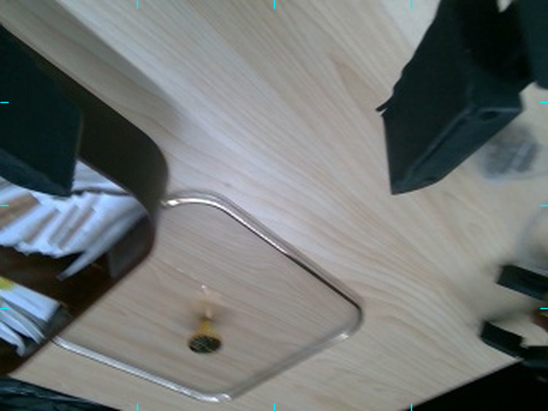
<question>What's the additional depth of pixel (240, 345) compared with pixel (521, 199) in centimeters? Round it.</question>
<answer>Close to 19 centimeters.</answer>
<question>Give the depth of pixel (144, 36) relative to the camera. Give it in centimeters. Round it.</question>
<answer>Around 21 centimeters.</answer>
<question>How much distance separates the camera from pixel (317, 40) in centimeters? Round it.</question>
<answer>Depth: 22 centimeters.</answer>
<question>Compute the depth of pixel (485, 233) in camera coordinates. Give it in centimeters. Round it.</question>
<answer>Roughly 33 centimeters.</answer>
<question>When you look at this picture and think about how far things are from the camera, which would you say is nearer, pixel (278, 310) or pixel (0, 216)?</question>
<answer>Pixel (0, 216) is in front.</answer>
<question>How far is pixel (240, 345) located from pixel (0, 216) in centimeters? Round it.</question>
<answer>It comes to 27 centimeters.</answer>
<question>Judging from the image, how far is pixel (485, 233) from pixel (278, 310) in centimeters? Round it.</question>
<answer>20 centimeters</answer>
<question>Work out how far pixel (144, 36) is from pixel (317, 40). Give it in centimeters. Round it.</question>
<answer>The distance is about 10 centimeters.</answer>
